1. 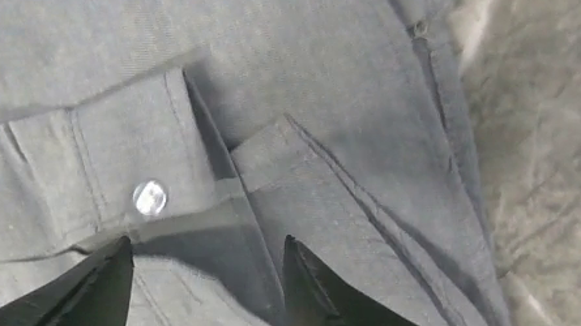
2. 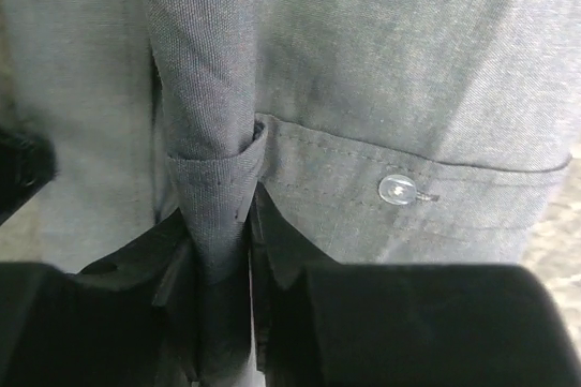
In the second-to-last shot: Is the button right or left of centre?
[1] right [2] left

2

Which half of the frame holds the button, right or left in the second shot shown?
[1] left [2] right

2

